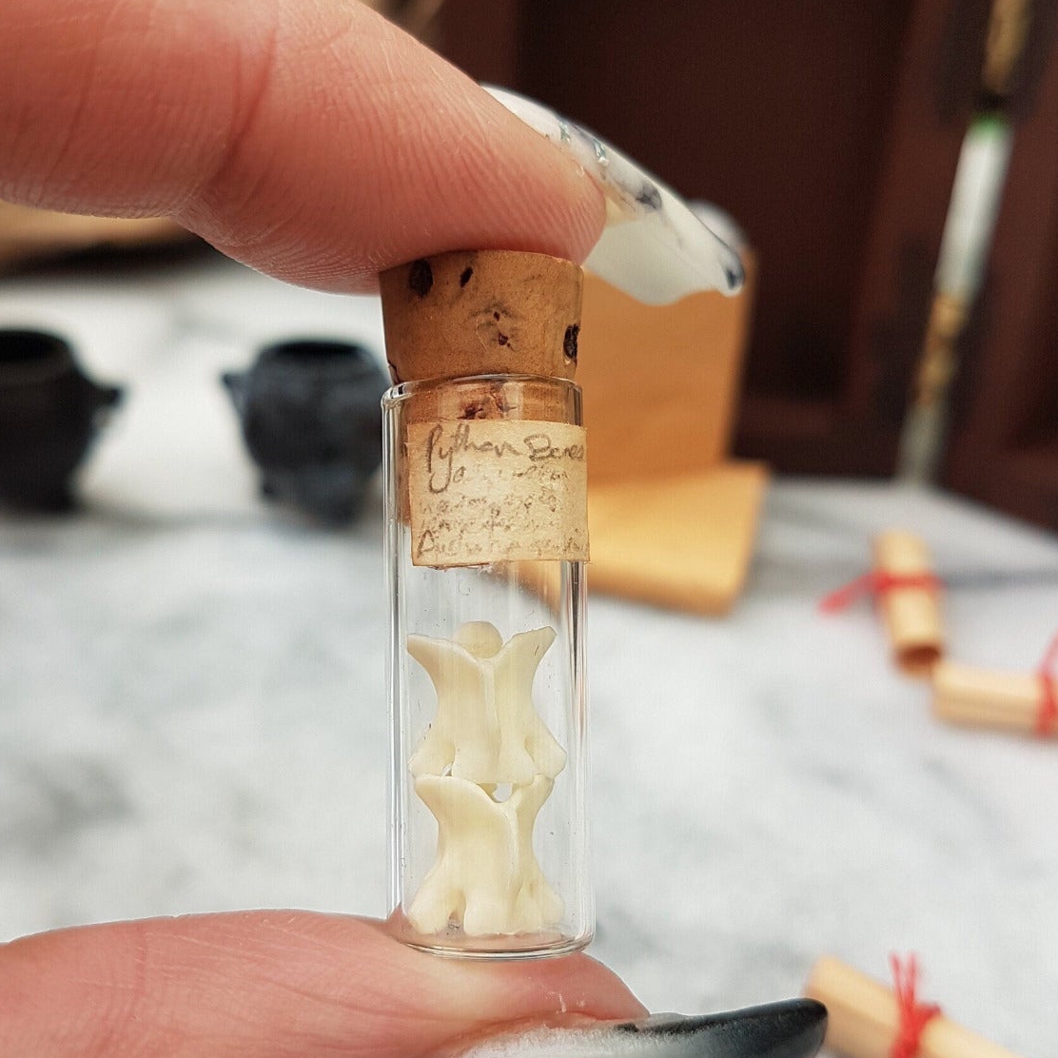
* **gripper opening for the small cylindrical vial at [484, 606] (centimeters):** 1.1
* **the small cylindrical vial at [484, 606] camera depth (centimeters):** 11.9
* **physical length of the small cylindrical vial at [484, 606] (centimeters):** 3.9
